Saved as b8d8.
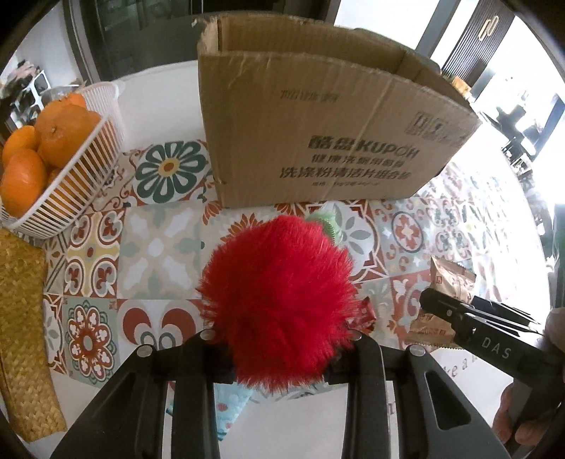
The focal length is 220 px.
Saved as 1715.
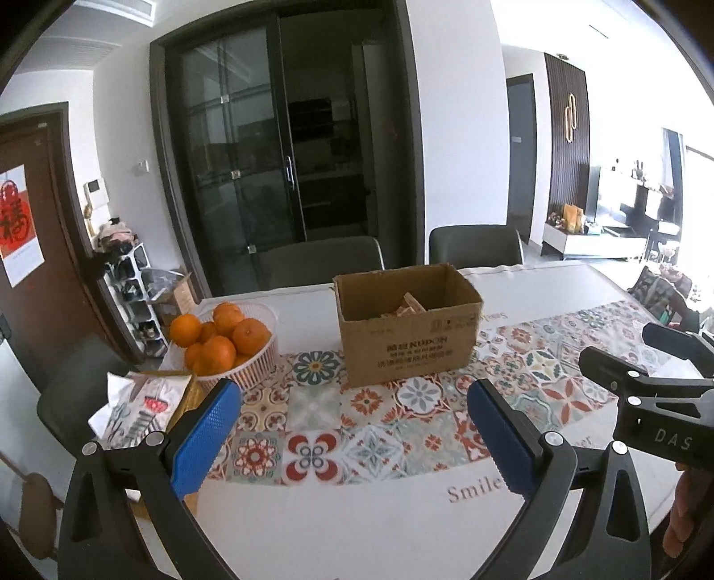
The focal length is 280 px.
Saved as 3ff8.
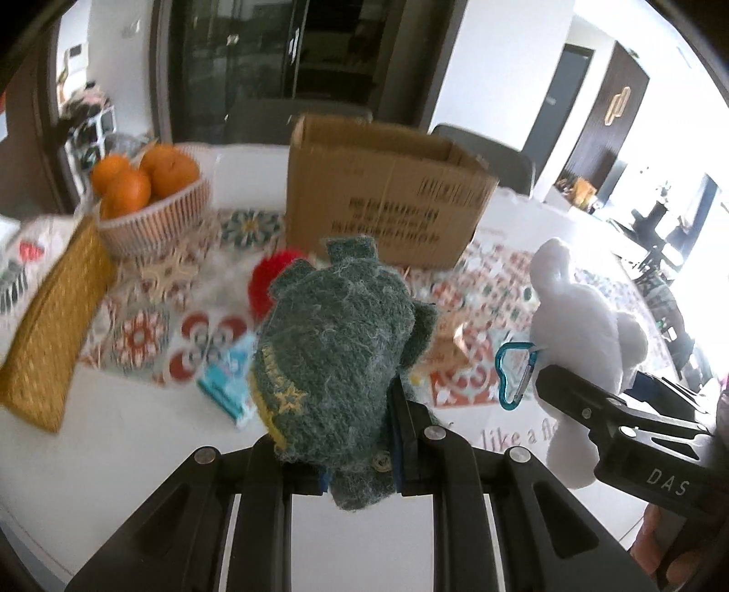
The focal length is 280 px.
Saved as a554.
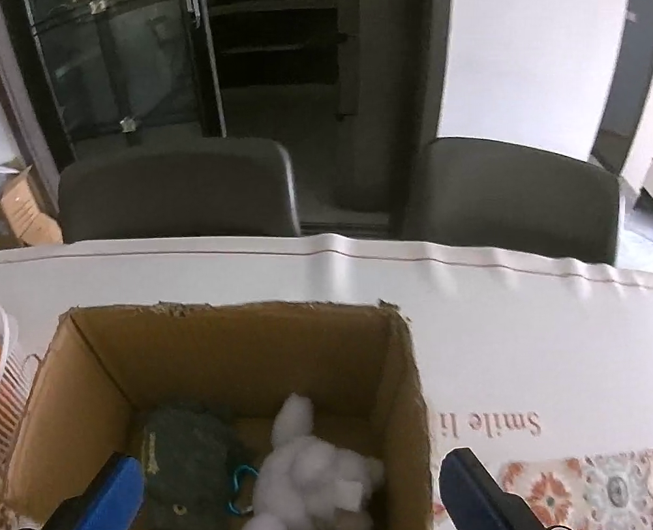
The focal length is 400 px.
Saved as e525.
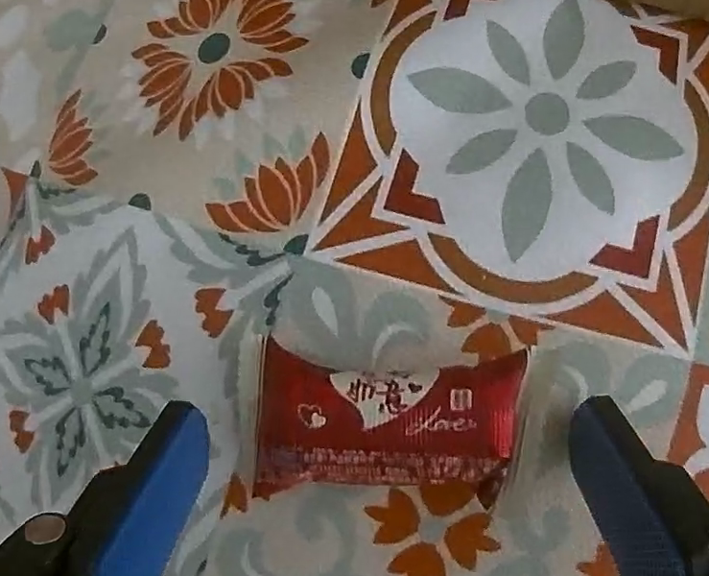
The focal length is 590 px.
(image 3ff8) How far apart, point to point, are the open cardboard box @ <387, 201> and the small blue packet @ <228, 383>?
Best guess: 0.237 meters.
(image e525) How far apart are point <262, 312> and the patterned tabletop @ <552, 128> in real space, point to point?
My estimate is 0.081 meters.
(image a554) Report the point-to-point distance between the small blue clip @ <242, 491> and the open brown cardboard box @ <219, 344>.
Straight line: 0.128 meters.
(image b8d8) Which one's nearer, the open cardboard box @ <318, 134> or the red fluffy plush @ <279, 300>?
The red fluffy plush is the nearer one.
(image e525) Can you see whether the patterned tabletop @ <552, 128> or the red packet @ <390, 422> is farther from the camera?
I think the patterned tabletop.
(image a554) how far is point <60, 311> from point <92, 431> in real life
Close to 0.260 meters.
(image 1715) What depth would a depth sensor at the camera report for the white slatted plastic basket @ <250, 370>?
Estimated at 0.463 meters.
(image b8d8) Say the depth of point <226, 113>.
The camera is 0.100 meters from point <226, 113>.
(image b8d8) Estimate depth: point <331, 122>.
It's about 0.117 meters away.
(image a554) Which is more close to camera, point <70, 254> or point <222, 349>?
point <222, 349>
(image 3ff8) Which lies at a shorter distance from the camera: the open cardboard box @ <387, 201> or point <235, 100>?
Looks like the open cardboard box @ <387, 201>.
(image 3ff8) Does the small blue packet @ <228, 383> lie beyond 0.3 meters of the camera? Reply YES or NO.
NO.
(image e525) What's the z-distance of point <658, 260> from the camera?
Approximately 0.121 meters.
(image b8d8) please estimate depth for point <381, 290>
Depth: 0.200 meters.
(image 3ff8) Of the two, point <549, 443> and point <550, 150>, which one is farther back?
Looks like point <550, 150>.
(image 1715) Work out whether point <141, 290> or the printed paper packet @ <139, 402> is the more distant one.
That would be point <141, 290>.
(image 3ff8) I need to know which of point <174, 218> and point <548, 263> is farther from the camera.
The farther one is point <174, 218>.
